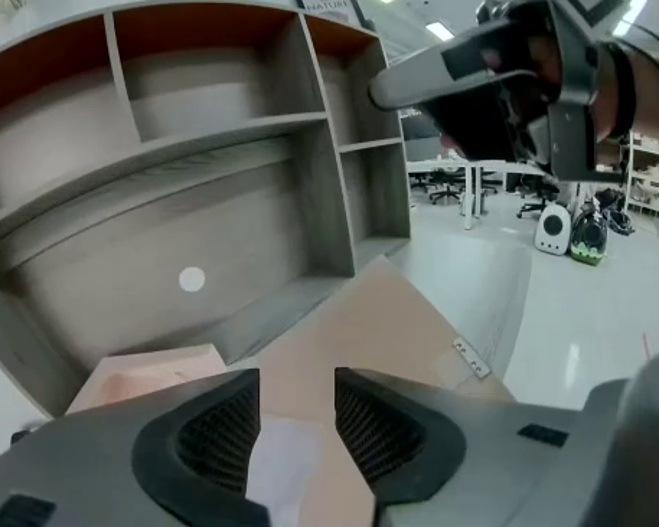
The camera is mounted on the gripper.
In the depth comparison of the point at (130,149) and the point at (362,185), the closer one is the point at (130,149).
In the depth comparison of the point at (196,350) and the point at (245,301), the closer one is the point at (196,350).
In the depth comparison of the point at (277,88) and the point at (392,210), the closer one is the point at (277,88).
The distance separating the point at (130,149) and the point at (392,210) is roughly 64.8 cm.
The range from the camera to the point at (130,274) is 28.8 cm.
